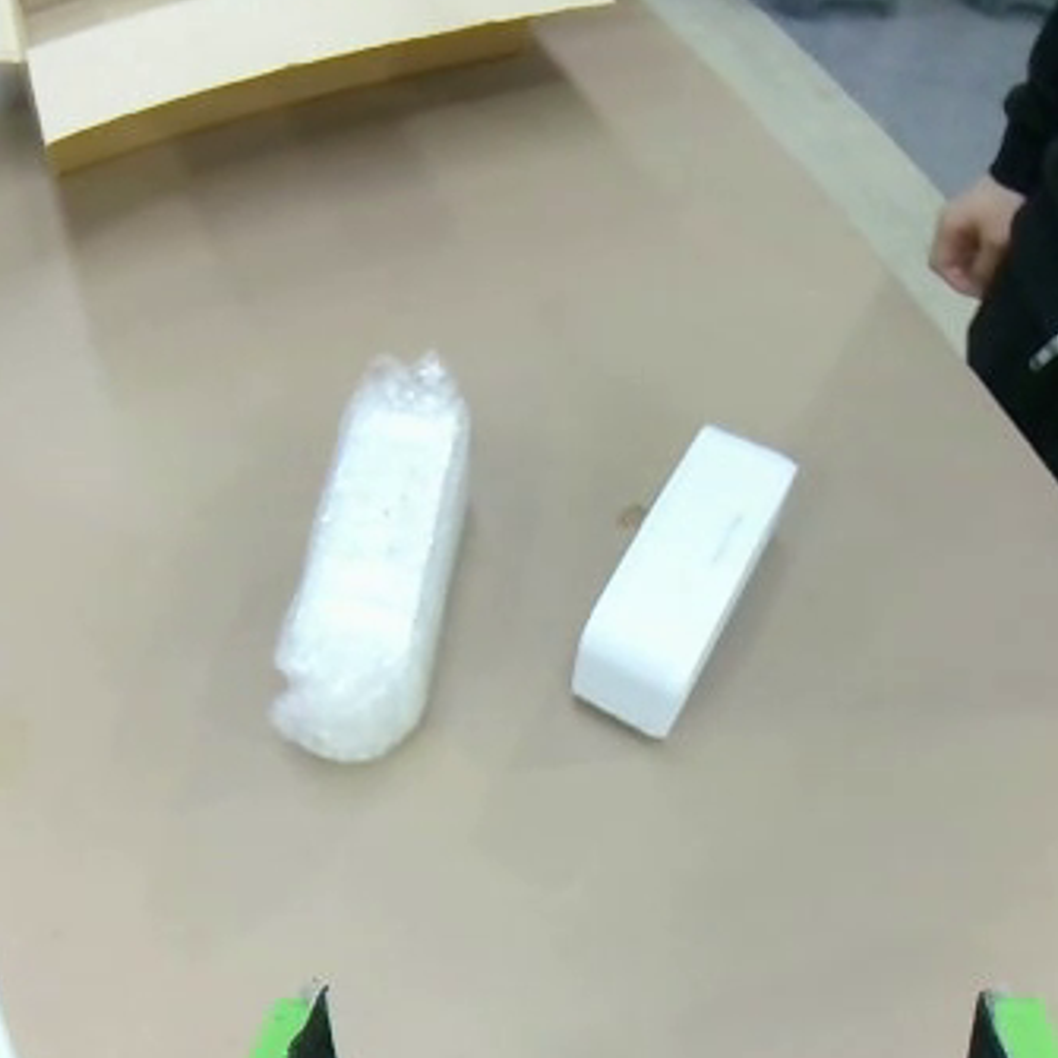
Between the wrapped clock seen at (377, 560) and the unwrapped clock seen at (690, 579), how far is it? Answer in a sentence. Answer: They're about 0.128 m apart.
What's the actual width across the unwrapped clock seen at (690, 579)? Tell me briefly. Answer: About 0.050 m across.
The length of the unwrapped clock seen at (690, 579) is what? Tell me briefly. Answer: Best guess, 0.138 m.
